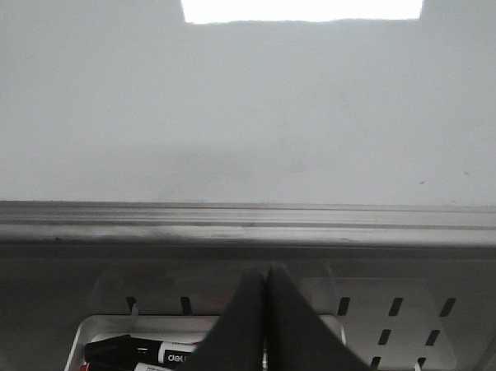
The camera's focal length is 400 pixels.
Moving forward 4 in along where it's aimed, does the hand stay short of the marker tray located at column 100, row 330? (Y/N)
Y
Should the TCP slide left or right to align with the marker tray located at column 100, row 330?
Left.
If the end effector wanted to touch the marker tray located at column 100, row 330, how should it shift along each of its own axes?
Left: 5.1 in / down: 5.8 in / forward: 6.5 in.
